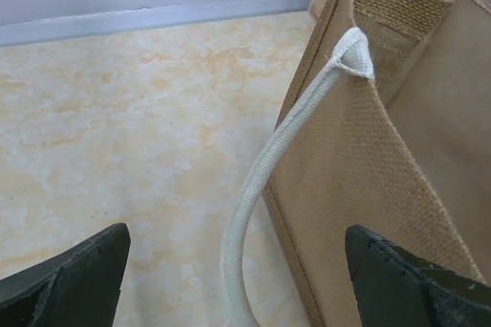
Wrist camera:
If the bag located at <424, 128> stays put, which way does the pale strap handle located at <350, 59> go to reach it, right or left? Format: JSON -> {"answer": "right"}
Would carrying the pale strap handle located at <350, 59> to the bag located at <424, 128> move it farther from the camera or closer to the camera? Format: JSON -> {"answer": "farther"}
